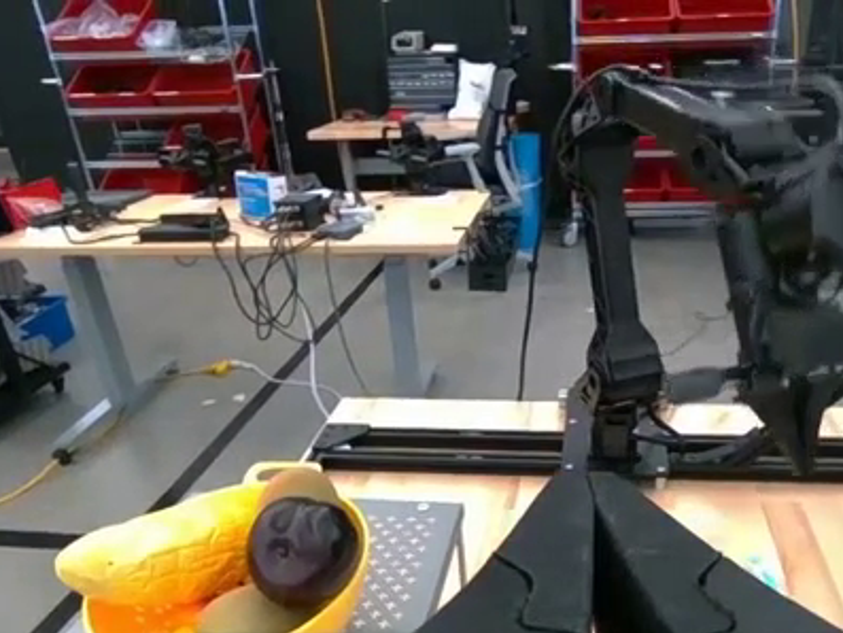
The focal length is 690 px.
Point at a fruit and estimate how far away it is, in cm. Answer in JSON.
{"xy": [238, 614], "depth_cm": 34.9}
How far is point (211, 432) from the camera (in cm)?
260.7
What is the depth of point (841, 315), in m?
0.483
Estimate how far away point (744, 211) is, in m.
0.505
